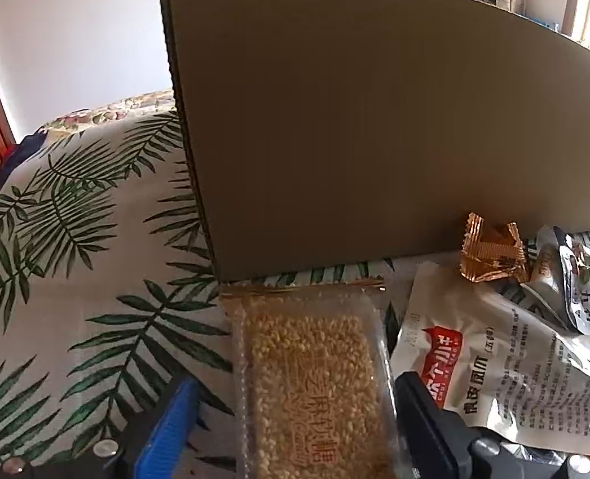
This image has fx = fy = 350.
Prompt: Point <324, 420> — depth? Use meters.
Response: 0.090 m.

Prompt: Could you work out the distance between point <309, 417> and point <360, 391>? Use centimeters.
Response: 1.8 cm.

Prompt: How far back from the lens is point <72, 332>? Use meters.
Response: 0.130 m.

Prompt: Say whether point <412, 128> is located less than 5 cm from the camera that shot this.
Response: Nope.

